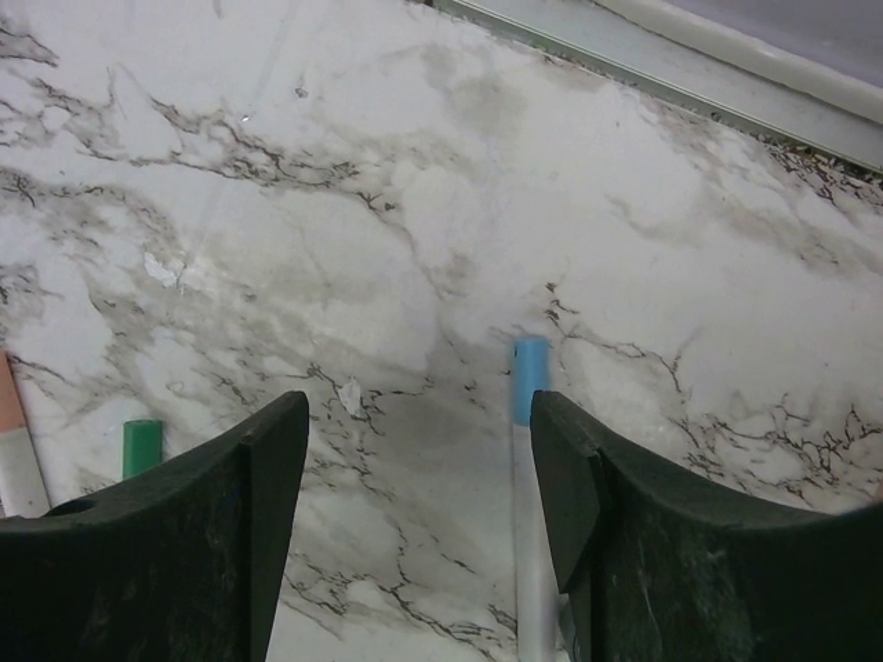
Looking down the gripper's axis, how far ahead of the tips is the green cap @ (142, 435), in centimetres? 1.8 cm
Looking down the gripper's axis, how far ahead of the tips is the blue cap @ (531, 350), in centimetres? 3.7 cm
Determine whether the blue cap @ (531, 350) is positioned to the right of the gripper in the frame. Reply YES or NO. YES
can u tell if the green cap @ (142, 435) is left or right of gripper Left
